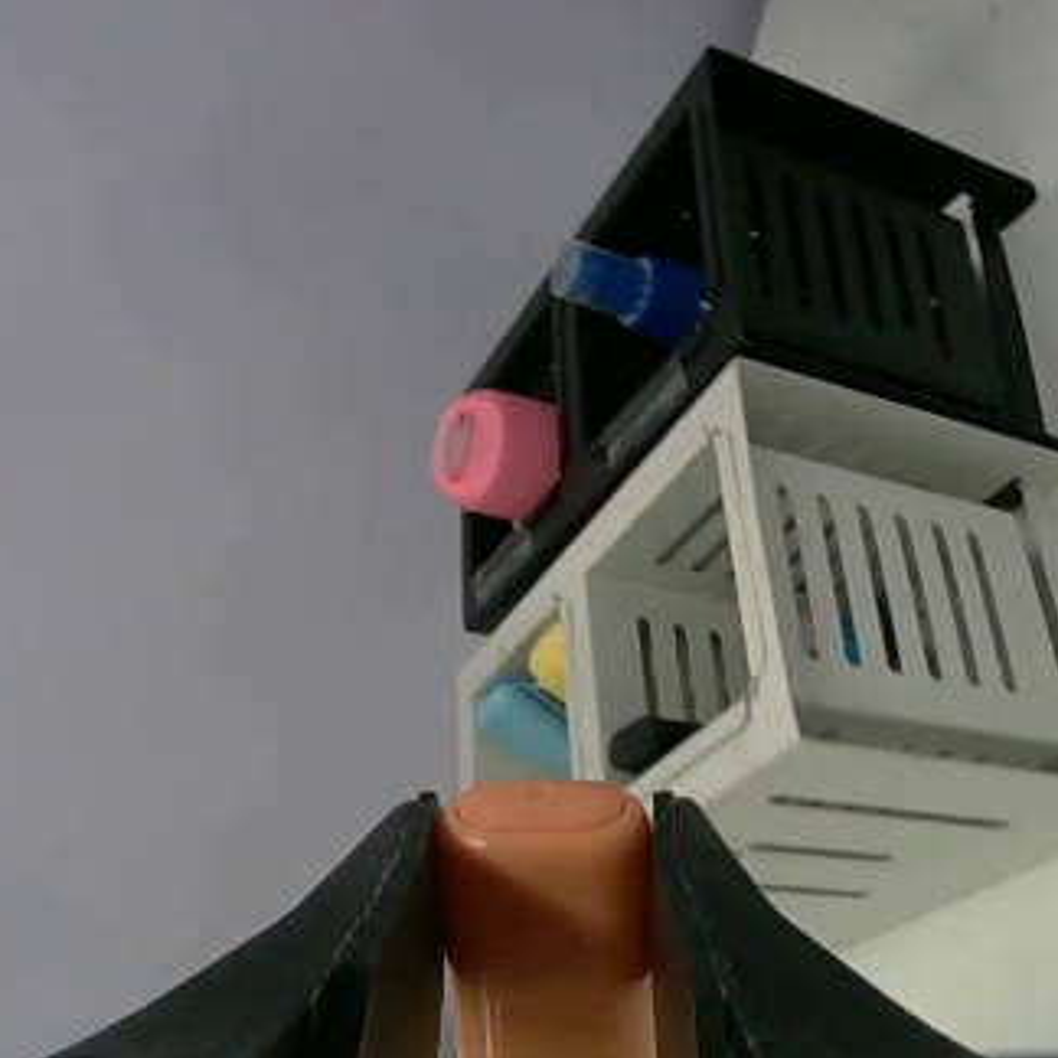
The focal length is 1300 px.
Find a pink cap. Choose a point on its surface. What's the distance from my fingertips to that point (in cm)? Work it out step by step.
Where the fingertips would meet: at (552, 826), depth ≈ 14.9 cm
Pink cap: at (501, 439), depth ≈ 42.5 cm
Forward = object depth - fingertip depth = 42.5 - 14.9 = 27.6 cm
Right of the fingertips ≈ -2.6 cm
Down from the fingertips ≈ -9.2 cm
Total distance = √(forward² + right² + down²) = √(27.6² + (-2.6)² + (-9.2)²) = 29.2 cm
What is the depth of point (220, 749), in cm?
63.1
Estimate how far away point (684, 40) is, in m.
0.615
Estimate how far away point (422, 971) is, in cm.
11.7
